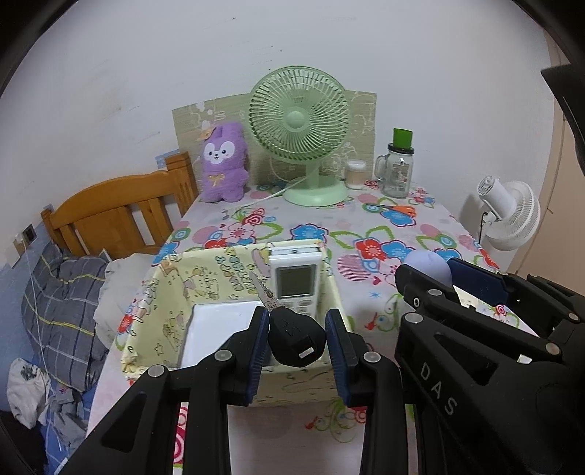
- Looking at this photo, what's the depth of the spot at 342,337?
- 8.8cm.
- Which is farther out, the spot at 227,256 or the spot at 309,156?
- The spot at 309,156.
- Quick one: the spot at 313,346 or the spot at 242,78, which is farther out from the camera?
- The spot at 242,78.
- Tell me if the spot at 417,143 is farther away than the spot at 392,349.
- Yes.
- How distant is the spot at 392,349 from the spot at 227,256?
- 22.8cm.
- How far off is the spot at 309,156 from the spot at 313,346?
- 41.8cm.
